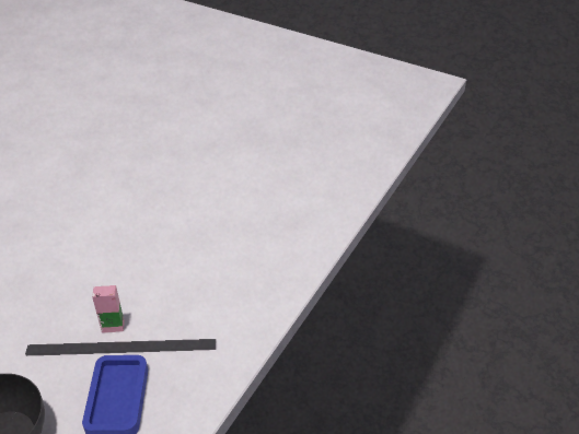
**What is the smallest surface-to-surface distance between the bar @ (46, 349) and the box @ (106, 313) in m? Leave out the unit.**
0.02

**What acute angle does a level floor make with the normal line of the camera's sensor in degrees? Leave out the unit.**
43

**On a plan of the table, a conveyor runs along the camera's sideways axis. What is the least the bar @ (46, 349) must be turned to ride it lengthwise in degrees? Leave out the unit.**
2

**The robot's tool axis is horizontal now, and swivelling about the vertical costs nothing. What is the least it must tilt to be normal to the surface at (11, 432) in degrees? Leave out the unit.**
90

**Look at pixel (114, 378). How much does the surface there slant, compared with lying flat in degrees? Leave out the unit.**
0

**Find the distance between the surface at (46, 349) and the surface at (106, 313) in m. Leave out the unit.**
0.09

